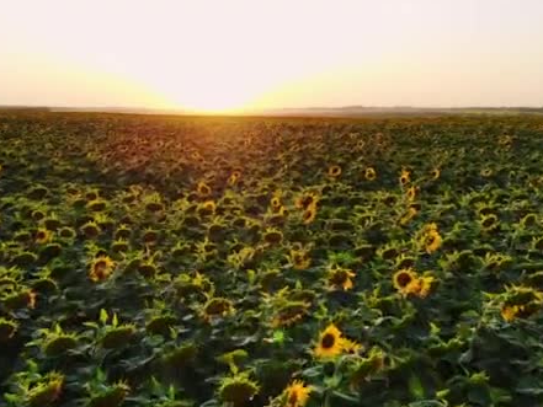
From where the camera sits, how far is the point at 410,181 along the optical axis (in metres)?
16.5

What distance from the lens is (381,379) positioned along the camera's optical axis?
5137 mm

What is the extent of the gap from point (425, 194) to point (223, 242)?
6.18 metres

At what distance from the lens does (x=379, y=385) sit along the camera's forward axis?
5.15 m

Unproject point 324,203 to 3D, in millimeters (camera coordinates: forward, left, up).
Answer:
(12632, -855, 0)

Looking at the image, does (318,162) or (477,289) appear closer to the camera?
(477,289)

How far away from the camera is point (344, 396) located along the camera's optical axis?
4682mm

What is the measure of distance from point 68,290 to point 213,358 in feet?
6.44

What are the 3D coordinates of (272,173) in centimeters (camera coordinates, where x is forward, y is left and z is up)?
(1704, -3, 65)

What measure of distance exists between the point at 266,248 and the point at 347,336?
2516mm

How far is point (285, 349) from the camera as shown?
5.69 metres

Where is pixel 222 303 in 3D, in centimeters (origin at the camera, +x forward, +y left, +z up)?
(618, 39, -79)

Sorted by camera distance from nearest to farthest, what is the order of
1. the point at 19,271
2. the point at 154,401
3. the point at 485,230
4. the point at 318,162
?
the point at 154,401
the point at 19,271
the point at 485,230
the point at 318,162

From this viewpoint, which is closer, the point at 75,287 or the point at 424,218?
the point at 75,287

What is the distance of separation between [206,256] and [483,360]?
10.3ft

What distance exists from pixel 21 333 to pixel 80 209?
4.75 m

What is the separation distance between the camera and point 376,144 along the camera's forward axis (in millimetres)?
21948

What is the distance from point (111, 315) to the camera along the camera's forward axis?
22.2 ft

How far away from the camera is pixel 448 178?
1658 cm

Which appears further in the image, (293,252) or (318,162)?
(318,162)

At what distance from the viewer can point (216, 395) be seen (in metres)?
5.02

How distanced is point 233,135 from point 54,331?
21312 mm

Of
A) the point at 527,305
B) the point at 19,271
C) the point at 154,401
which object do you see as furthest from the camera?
the point at 19,271
